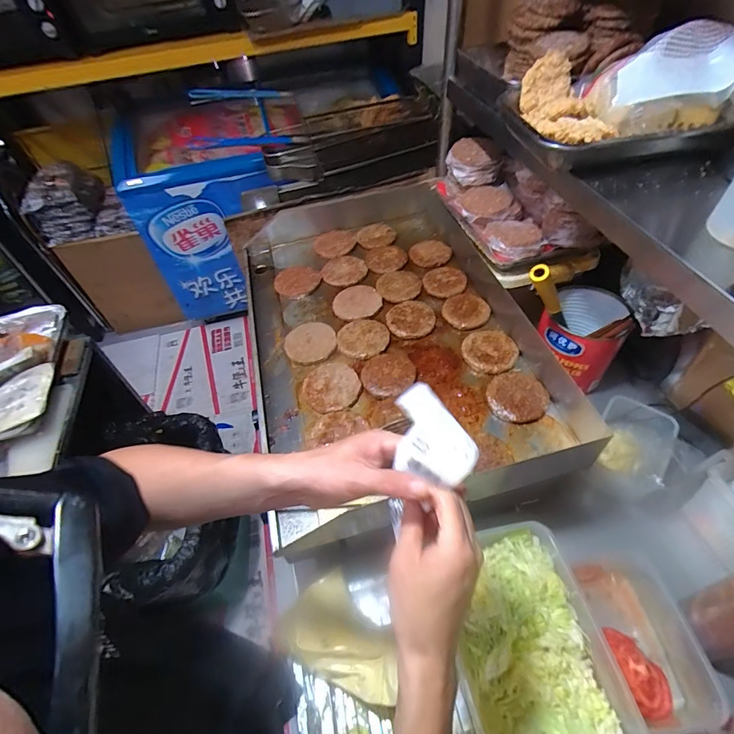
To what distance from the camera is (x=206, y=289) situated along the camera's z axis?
1769 millimetres

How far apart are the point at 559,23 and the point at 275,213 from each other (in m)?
0.629

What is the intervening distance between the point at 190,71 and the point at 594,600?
175.4 centimetres

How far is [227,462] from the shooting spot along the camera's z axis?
37.9 cm

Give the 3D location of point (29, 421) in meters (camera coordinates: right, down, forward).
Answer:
(-0.619, 0.100, 0.759)

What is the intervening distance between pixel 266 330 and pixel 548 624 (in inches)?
26.34

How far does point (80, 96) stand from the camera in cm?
158.6

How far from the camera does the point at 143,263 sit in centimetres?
169.1

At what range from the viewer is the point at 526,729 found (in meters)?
0.491

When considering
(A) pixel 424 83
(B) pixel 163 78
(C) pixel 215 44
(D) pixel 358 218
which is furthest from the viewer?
(B) pixel 163 78

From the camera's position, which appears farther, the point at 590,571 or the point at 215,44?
the point at 215,44

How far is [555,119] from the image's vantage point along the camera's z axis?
548 mm

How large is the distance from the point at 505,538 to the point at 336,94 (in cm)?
185.2

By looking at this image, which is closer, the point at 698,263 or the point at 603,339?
the point at 698,263

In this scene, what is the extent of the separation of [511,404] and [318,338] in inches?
14.35

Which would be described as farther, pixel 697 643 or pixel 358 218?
pixel 358 218

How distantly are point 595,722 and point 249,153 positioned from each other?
5.203 ft

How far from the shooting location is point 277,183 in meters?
1.288

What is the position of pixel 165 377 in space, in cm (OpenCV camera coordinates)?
(-87.7, 4.8, 180.1)

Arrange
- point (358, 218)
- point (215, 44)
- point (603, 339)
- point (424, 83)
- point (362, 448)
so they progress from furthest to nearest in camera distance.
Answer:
point (215, 44) → point (424, 83) → point (358, 218) → point (603, 339) → point (362, 448)

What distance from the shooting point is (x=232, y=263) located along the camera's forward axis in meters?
1.725

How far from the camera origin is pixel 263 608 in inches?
49.65

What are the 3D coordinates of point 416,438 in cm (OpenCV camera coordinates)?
(4.1, 5.8, 33.8)
